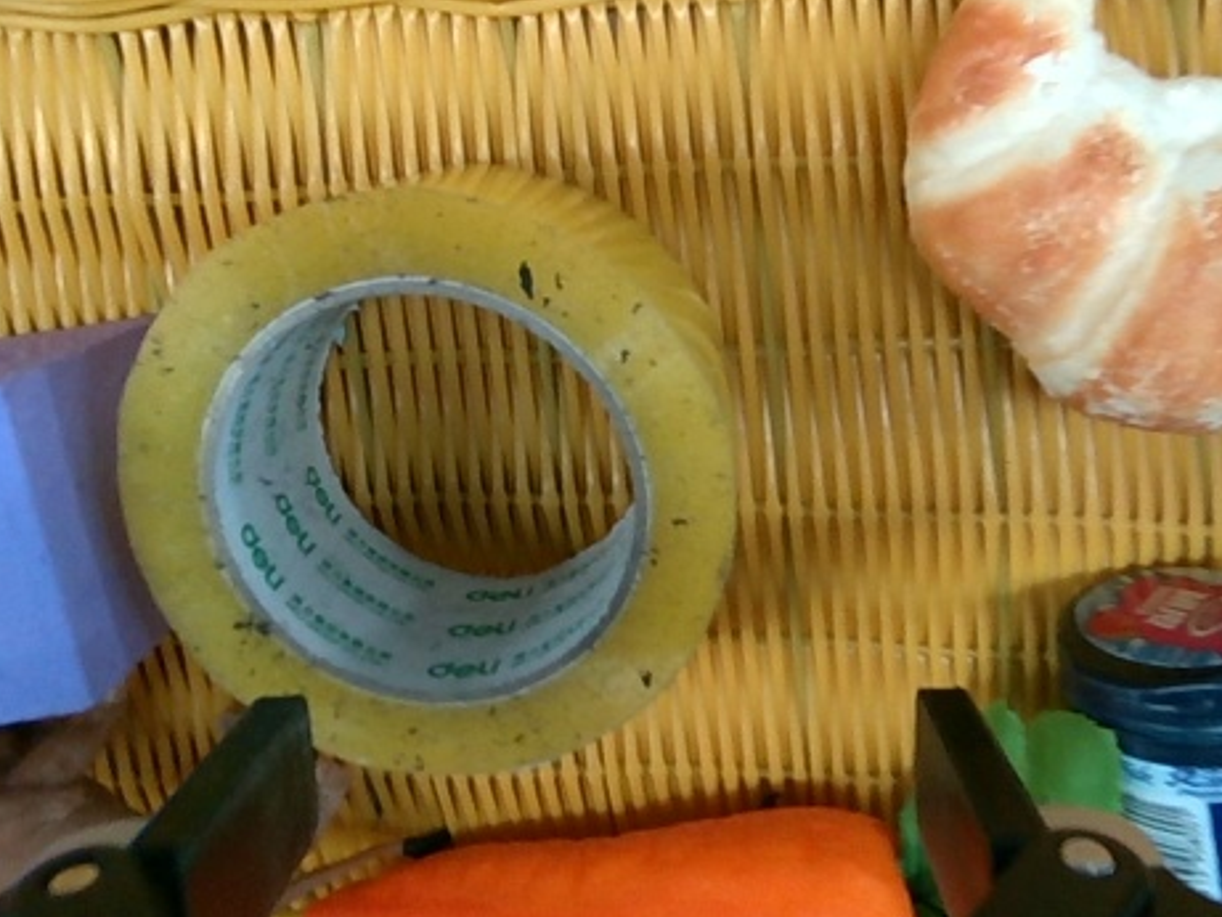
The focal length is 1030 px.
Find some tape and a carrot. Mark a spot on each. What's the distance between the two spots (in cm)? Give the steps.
Tape: pixel (428, 666), depth ≈ 20.2 cm
Carrot: pixel (793, 883), depth ≈ 21.6 cm
Offset across the image ≈ 9.0 cm
Depth offset = 21.6 - 20.2 = 1.4 cm
Total distance = √(offset across the image² + depth offset²) = √(9.0² + 1.4²) = 9.1 cm
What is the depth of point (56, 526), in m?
0.177
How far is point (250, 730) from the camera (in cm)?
13.6
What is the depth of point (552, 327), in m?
0.173
